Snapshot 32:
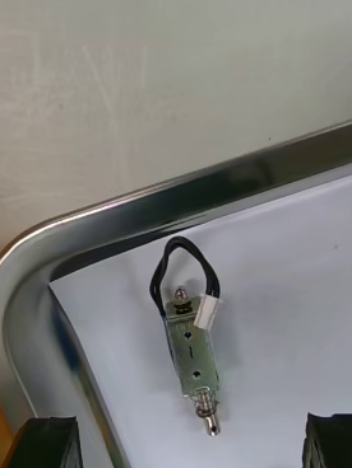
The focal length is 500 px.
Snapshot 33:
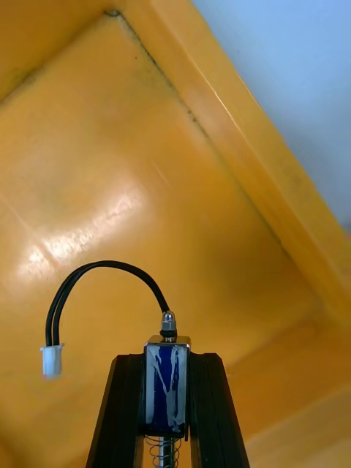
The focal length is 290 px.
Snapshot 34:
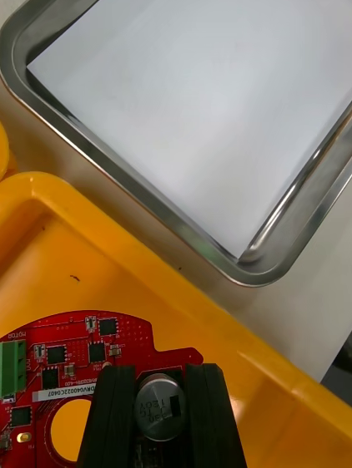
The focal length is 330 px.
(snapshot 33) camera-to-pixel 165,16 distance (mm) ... 137
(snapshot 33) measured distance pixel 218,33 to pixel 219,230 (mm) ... 140
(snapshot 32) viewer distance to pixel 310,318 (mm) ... 191
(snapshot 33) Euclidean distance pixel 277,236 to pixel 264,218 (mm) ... 17
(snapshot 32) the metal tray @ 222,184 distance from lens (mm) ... 147
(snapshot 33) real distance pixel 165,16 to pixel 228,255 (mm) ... 156
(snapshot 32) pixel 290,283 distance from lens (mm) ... 187
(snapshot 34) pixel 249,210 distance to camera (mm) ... 274
